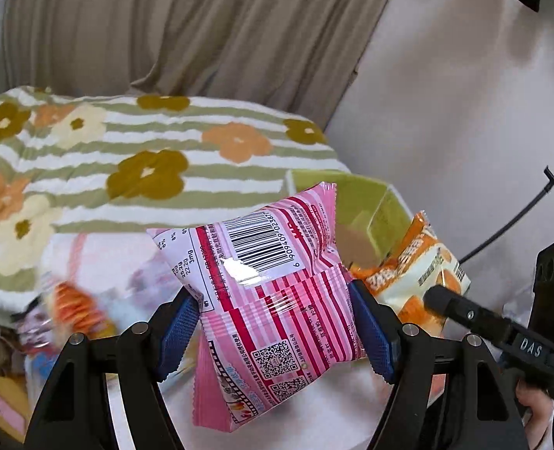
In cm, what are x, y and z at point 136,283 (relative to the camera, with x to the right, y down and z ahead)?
(-16.0, 6.8, 23.3)

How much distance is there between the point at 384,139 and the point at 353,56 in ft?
1.555

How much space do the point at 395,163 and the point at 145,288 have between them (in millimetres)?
946

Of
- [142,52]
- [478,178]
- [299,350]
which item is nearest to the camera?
[299,350]

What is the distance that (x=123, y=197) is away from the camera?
1.708 ft

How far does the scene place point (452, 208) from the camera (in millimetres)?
646

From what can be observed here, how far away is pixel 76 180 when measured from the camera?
19.22 inches

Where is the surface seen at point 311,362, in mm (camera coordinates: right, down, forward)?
(15, 60, 91)

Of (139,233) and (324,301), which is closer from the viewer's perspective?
(324,301)

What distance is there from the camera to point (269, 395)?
3.40 inches

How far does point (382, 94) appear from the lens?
0.864 metres

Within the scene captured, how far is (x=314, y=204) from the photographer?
0.117 metres

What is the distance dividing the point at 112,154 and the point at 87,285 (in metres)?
0.538

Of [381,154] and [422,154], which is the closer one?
[422,154]

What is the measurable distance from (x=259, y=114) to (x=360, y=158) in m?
0.509

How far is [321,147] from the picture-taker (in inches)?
38.58

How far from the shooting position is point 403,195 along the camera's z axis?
842mm

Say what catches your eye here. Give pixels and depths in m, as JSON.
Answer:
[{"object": "pink striped packet", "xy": [276, 292], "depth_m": 0.097}, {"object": "green box", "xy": [369, 207], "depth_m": 0.448}, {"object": "tabletop", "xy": [334, 420], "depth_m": 0.220}, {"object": "flowered blanket", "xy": [120, 157], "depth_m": 0.603}]
